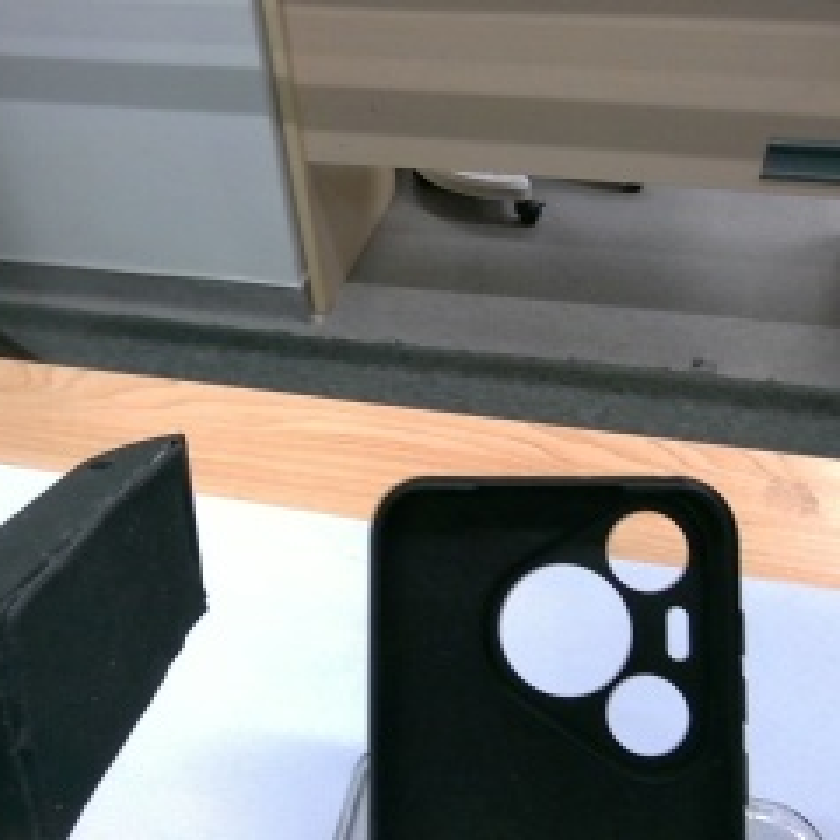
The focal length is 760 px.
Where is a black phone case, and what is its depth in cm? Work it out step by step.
Position in the image: (505, 761)
Endpoints: (372, 659), (740, 659)
Span in the image = 740 - 372 = 368 px
True span: about 7.8 cm
Depth = focal length * true span / span in the image = 760 * 7.8 / 368 = 16.1 cm
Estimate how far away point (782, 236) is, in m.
1.831
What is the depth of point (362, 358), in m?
1.482
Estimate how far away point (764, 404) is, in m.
1.358
